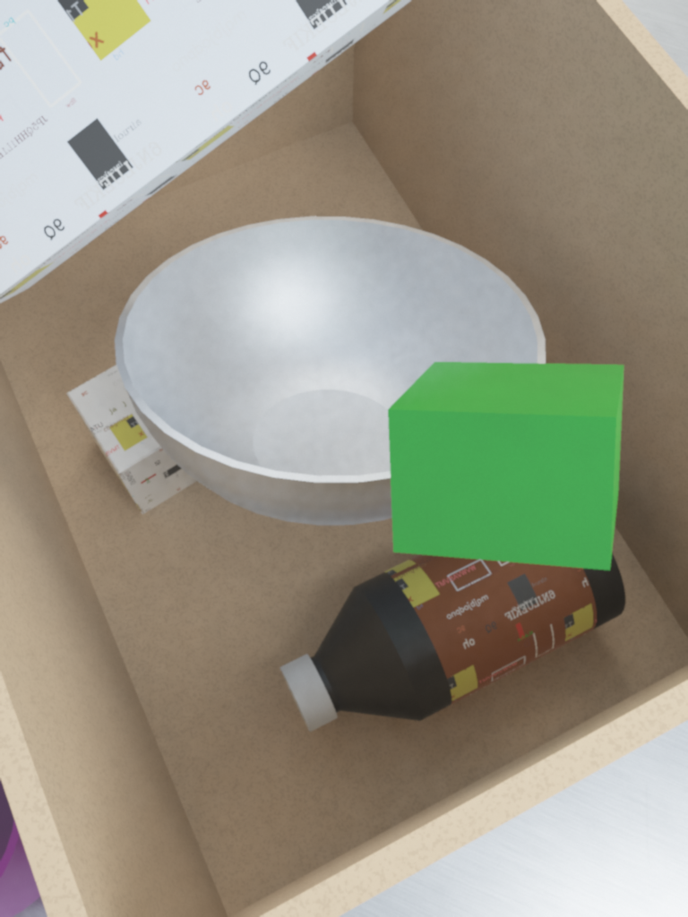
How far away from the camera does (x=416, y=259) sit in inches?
16.28

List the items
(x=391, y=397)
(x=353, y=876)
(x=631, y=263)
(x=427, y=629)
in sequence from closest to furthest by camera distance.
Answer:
(x=353, y=876) → (x=631, y=263) → (x=427, y=629) → (x=391, y=397)

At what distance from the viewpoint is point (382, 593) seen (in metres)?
0.39

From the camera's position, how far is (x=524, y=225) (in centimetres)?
41.2

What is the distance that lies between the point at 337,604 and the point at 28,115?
0.847 ft

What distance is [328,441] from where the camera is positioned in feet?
1.31

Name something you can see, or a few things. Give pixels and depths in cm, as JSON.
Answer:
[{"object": "bottle", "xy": [445, 633], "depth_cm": 37.4}, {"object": "bowl", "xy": [307, 355], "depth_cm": 42.9}]

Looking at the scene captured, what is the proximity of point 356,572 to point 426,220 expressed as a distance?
0.677ft

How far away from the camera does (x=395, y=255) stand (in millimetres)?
417

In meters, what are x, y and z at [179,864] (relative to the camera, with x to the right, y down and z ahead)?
(-0.060, 0.147, 0.332)

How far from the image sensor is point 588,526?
0.776 ft

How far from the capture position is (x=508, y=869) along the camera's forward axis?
400 mm

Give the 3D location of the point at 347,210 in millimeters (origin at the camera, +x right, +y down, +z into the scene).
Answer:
(2, -144, 533)

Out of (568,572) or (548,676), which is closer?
(568,572)

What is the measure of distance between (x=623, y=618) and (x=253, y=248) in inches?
9.74

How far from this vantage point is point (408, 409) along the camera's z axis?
0.24 meters

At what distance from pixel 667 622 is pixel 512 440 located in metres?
0.25

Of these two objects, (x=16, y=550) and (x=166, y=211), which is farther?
(x=166, y=211)
